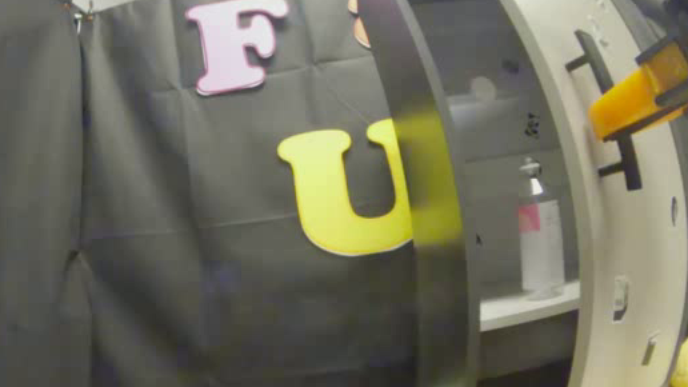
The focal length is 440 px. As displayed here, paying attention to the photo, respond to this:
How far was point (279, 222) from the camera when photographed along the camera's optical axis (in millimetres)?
980

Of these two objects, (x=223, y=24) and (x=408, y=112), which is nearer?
(x=408, y=112)

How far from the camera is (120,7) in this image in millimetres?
1151

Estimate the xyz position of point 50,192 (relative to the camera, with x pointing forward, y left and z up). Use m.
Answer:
(0.837, 0.692, 0.001)

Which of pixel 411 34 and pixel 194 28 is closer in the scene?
pixel 411 34

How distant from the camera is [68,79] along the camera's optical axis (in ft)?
3.324

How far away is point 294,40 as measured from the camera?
1.114 metres

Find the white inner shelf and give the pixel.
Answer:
(522, 308)

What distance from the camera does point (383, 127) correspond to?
1027 millimetres

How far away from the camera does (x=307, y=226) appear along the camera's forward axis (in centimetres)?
96.4

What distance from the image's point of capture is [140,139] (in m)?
1.022

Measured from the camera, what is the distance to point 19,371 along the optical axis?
602 mm

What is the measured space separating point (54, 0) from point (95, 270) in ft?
3.291

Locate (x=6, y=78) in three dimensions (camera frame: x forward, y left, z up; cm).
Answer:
(74.3, 77.5, 33.2)

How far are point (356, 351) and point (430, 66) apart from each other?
2.223 ft

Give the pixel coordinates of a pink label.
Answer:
(528, 215)

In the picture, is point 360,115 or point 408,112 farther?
point 360,115

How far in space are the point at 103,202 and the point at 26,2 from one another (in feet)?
2.403

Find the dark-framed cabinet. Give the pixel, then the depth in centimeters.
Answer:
[416,174], 72.6 centimeters

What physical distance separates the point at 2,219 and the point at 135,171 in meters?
0.392
